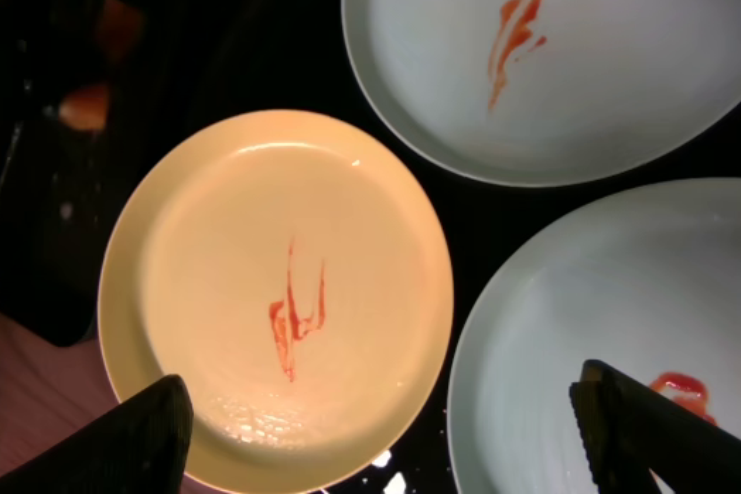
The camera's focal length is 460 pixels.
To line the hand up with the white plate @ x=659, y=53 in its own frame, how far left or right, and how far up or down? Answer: 115 millimetres to the right / 63 millimetres up
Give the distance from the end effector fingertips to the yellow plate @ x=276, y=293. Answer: 152 millimetres
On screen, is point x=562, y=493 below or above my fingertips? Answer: below
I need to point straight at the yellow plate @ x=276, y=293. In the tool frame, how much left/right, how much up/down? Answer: 50 millimetres to the left / 55 millimetres down
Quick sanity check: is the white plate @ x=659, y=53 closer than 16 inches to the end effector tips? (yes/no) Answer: yes
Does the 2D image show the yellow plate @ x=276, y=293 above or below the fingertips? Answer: above
